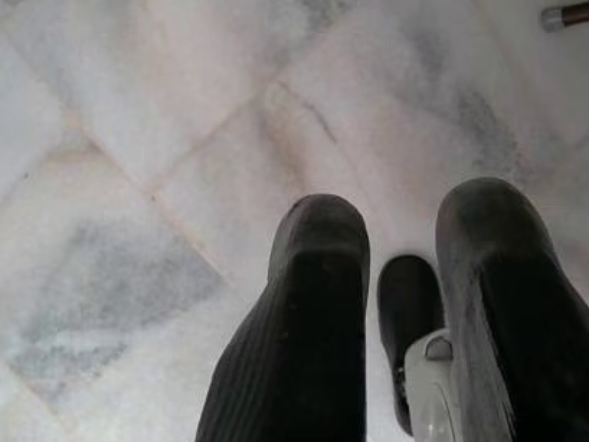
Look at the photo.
Range to the spot at pixel <28, 125>? Use centimetres. No need to be exact. Answer: 72
How far into the scene is the white marble floor at <113, 95>, counting from the camera? Use centimetres. No need to be exact. Answer: 71
Camera distance of the spot at pixel <136, 159>? Use centimetres. No need to be exact. Answer: 70
need distance the spot at pixel <49, 339> to the white marble floor at <113, 95>
Use centimetres. No need to be exact. Answer: 29
Is the spot at pixel <177, 104> less than 50 cm from the camera? Answer: No.
